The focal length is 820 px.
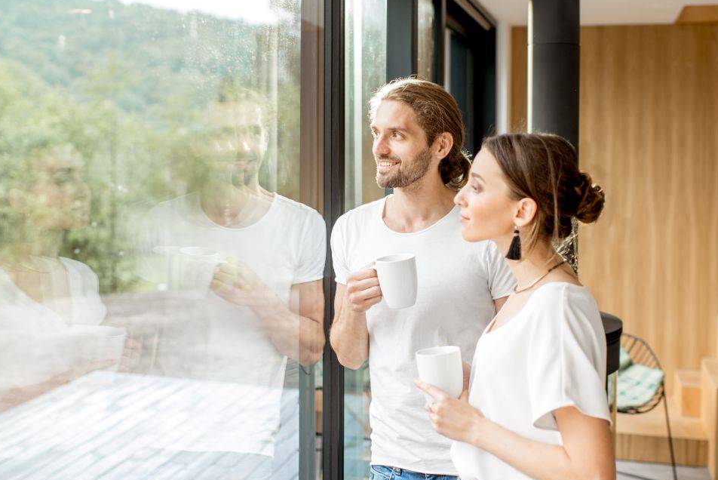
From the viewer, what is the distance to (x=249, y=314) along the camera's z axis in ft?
5.71

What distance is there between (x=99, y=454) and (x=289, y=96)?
97 centimetres

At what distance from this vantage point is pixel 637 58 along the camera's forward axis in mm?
5366

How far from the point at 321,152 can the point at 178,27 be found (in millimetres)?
760

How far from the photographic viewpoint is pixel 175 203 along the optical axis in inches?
57.2

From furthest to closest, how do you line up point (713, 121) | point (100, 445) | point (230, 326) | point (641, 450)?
point (713, 121)
point (641, 450)
point (230, 326)
point (100, 445)

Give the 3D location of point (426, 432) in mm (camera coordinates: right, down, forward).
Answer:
(137, 392, 1667)

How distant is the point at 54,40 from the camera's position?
1.13m

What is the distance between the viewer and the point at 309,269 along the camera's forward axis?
2.03 meters

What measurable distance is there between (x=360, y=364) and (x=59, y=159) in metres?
0.85

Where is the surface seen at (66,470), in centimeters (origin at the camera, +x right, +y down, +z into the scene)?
(-43, 34, 120)

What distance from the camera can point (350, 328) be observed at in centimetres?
173

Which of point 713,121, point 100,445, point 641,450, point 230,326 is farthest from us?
point 713,121

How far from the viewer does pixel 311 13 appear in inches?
80.9

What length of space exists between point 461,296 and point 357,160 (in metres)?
0.96

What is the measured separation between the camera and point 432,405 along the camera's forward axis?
1.31 meters

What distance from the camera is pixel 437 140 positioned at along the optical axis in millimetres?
1779

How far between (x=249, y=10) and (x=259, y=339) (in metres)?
0.69

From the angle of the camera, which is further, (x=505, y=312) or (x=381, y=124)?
(x=381, y=124)

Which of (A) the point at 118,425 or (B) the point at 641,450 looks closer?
(A) the point at 118,425

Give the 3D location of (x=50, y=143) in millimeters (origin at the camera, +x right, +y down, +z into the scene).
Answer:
(-418, -131, 1118)

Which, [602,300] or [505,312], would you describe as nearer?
[505,312]

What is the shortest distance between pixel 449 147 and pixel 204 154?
1.80ft
